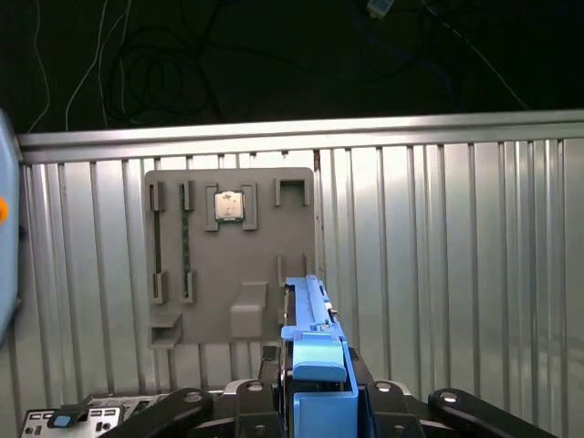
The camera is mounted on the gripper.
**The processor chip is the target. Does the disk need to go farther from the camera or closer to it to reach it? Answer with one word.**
farther

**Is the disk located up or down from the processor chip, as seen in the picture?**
down

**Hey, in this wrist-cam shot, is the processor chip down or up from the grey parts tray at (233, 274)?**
up

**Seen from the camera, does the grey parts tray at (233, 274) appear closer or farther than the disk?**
farther

